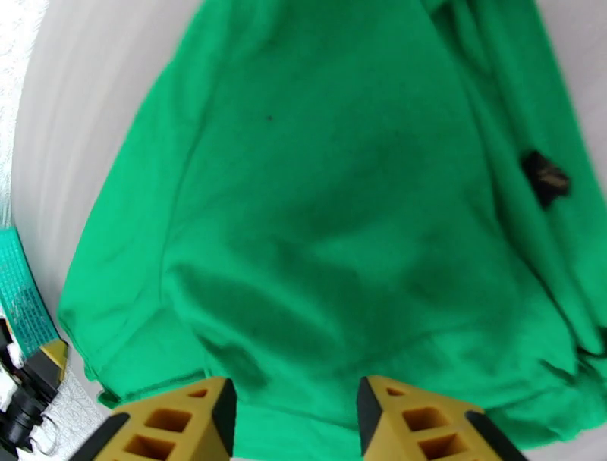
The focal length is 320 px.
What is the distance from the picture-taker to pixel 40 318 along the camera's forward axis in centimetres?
44.8

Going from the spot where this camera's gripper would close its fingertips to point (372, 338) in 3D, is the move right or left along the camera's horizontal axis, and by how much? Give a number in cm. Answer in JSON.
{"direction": "right", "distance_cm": 2.7}

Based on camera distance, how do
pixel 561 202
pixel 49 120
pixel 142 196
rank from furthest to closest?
1. pixel 49 120
2. pixel 142 196
3. pixel 561 202

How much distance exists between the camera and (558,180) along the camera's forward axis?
0.250ft

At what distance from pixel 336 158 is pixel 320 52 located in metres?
0.039

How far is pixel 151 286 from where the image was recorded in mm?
190

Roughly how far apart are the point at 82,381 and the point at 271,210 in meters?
0.731

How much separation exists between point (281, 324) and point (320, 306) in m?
0.023

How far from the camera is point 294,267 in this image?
0.427 ft

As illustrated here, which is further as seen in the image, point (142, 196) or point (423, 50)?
point (142, 196)

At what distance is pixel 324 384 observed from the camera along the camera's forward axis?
14.0cm

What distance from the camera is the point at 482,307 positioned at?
100 mm

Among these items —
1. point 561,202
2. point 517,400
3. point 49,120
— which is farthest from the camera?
point 49,120

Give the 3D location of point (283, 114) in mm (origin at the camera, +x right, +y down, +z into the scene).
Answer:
(-7, -44, 113)

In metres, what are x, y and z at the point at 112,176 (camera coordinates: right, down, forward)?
(-0.125, -0.037, 0.179)

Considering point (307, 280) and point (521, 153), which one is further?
point (307, 280)

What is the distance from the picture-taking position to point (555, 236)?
0.081m

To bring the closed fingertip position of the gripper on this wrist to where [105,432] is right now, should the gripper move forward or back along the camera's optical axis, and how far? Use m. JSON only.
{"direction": "back", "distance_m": 0.040}

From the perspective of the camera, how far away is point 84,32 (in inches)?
6.41

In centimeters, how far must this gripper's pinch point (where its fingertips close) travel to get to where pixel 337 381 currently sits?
5.5

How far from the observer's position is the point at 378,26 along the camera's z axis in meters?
0.087

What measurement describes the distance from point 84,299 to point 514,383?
371mm

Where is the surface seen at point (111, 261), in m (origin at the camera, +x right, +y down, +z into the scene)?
(-0.147, 0.022, 0.211)

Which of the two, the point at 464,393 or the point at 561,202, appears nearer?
the point at 561,202

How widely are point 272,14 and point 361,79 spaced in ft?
0.146

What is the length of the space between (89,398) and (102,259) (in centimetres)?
67.2

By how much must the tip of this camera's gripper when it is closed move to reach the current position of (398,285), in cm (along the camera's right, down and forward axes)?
(3.3, -2.9, 2.5)
